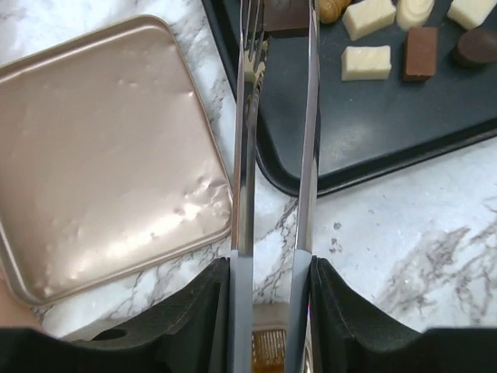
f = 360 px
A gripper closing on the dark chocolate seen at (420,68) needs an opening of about 23mm.
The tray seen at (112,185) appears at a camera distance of 278mm.
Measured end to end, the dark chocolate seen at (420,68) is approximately 39mm.
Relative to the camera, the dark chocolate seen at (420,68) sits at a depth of 261mm.
